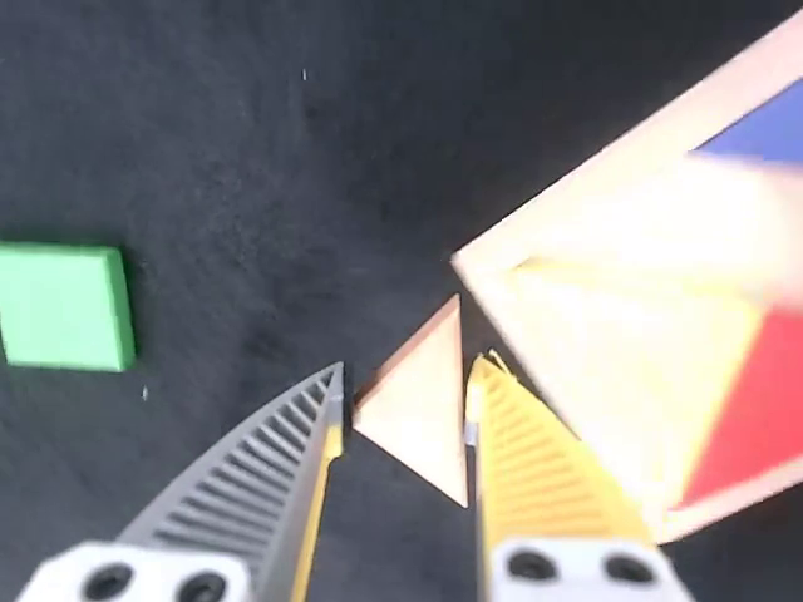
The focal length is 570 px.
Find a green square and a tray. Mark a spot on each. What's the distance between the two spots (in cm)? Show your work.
Green square: at (63, 307), depth ≈ 15.7 cm
Tray: at (602, 164), depth ≈ 14.5 cm
Offset in the image plane ≈ 14.8 cm
Depth offset = 15.7 − 14.5 = 1.2 cm
Total distance = √(offset in the image plane² + depth offset²) = √(14.8² + 1.2²) = 14.8 cm
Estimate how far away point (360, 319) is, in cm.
16.4
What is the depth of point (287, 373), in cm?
17.2
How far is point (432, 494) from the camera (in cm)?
18.8
